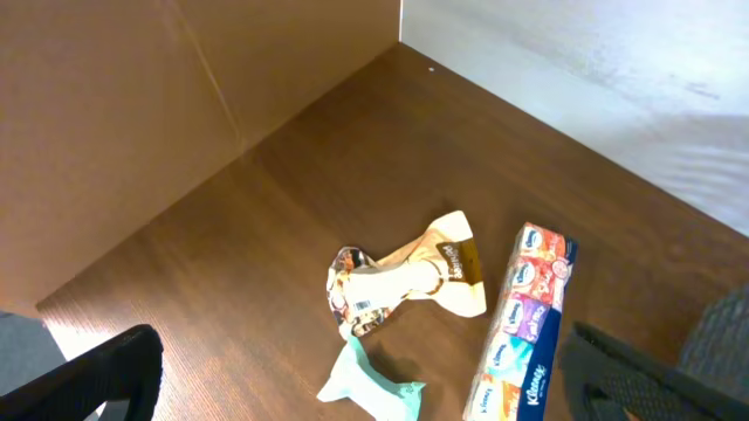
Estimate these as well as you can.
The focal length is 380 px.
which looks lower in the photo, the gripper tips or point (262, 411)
point (262, 411)

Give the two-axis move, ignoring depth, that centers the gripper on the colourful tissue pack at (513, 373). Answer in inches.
right 6.2 / down 11.2

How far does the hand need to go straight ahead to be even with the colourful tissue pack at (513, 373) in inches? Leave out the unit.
9.3

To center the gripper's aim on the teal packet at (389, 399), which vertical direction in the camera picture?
down

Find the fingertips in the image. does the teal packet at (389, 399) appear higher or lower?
lower

